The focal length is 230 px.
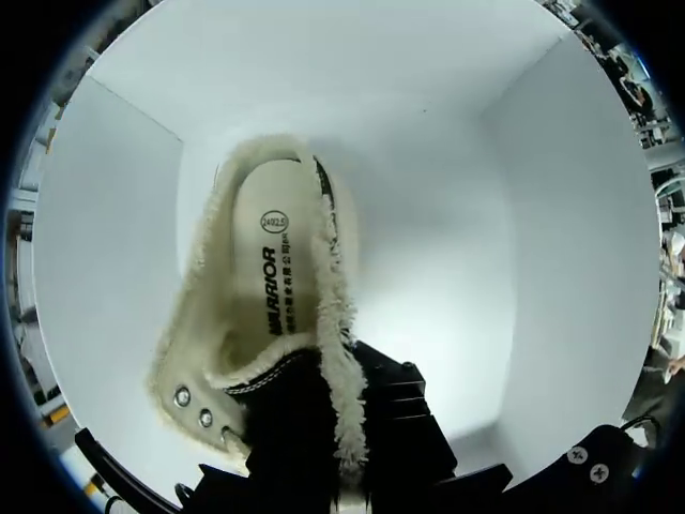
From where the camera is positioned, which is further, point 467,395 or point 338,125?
point 467,395

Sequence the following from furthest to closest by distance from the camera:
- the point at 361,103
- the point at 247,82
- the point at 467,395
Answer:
the point at 467,395 > the point at 361,103 > the point at 247,82

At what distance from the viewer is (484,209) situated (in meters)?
0.154

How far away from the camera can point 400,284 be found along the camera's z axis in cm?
15.1

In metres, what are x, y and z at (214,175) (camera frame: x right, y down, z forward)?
(-0.098, -0.064, 0.135)

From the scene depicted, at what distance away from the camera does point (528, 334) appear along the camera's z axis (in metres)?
0.136

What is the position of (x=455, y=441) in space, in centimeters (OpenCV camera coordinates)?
(11.3, 18.9, 16.4)

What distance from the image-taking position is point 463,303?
0.512ft

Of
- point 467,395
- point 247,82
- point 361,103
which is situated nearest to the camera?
point 247,82

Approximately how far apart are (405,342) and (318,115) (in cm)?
17.7

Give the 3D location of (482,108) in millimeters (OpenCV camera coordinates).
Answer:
(122, -142, 144)

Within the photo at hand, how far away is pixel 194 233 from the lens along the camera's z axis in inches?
5.36

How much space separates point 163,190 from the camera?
13.1cm

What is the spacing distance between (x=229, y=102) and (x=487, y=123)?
22.0 cm

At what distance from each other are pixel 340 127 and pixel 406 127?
49 mm

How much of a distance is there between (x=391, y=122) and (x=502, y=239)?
12.9cm

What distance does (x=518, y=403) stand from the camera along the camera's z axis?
0.132m

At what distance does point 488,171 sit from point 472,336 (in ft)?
0.452

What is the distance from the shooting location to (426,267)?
0.152 metres

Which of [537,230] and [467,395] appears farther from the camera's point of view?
[467,395]

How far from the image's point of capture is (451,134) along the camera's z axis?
0.486ft

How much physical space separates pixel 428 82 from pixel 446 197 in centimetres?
9.6

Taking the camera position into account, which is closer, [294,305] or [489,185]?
[294,305]
